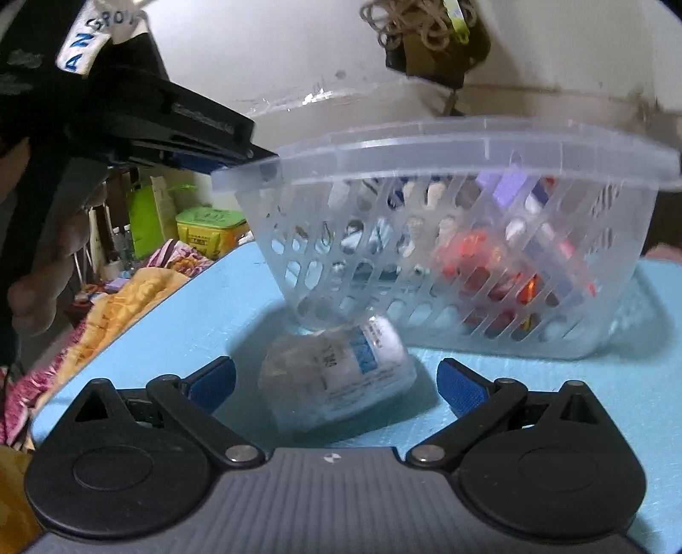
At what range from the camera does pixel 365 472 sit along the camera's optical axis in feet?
0.168

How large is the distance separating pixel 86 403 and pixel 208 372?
0.047 metres

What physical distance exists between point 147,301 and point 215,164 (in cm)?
83.5

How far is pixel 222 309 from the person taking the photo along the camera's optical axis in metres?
0.294

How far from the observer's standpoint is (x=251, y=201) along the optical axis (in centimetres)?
18.2

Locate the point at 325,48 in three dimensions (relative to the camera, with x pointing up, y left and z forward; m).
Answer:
(0.766, 0.038, 0.817)

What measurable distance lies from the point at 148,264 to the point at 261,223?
3.090 feet

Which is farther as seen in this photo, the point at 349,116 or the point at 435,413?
the point at 349,116

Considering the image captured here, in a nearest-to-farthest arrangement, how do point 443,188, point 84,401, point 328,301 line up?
point 84,401
point 443,188
point 328,301

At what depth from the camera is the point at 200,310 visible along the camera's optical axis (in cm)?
30.0

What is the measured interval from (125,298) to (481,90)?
1.294 metres

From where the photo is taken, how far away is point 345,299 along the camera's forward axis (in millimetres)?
199

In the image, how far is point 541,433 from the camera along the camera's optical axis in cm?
5.4

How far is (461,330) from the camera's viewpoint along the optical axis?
6.79 inches

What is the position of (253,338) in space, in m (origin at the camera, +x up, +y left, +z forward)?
(-0.042, 0.067, 0.247)

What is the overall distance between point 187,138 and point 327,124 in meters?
0.949

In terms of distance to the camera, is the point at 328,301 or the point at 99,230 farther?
the point at 99,230

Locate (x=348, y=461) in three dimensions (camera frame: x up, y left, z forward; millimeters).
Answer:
(-34, -2, 55)

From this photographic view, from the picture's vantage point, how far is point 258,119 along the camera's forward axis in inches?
38.76

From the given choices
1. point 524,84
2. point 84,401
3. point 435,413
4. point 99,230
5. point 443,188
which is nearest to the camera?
point 84,401

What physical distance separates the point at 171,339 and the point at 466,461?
27.6 cm

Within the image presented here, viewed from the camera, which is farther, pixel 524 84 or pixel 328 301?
pixel 524 84

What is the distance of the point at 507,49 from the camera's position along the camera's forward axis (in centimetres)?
68.4
